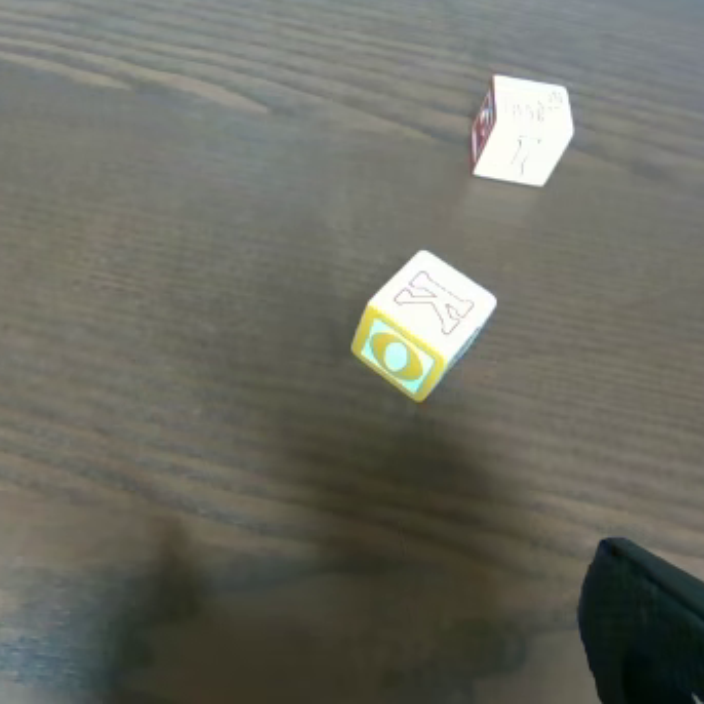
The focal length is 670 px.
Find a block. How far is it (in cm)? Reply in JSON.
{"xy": [427, 313], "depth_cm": 20.1}
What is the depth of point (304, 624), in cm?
17.9
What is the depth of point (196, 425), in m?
0.208
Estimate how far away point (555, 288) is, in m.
0.250
